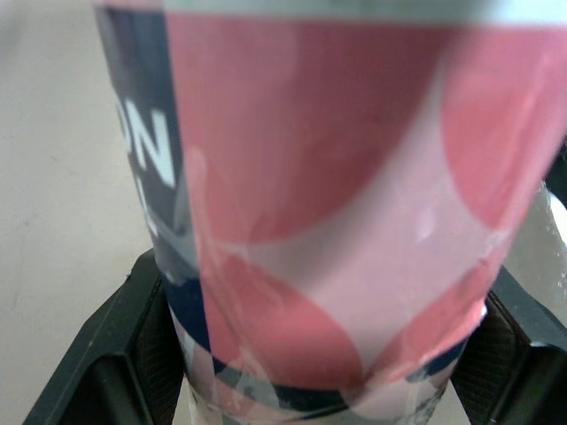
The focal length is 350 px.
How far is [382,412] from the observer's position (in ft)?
0.198

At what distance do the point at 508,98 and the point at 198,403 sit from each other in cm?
7.4

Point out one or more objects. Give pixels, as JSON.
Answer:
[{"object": "tube", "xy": [337, 204]}]

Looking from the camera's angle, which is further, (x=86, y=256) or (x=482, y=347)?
(x=86, y=256)

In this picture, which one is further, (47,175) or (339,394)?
(47,175)

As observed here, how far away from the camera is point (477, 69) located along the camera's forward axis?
4.6 centimetres

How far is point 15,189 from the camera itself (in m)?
0.120

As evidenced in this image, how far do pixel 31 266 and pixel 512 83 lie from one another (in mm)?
136

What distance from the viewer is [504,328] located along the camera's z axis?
0.061 m

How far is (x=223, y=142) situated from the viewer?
0.157 feet

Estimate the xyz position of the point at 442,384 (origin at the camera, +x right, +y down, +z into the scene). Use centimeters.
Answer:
(3.0, 3.3, 6.7)

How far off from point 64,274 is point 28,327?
0.018 m

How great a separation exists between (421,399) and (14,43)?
0.185 metres

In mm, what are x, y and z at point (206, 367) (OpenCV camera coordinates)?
(-14, 27, 61)

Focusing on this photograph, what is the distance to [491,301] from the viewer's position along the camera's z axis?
6.5 cm

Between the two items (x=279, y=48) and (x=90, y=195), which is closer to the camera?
(x=279, y=48)

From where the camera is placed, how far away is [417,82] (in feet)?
0.147

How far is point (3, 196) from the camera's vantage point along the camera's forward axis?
0.119 meters
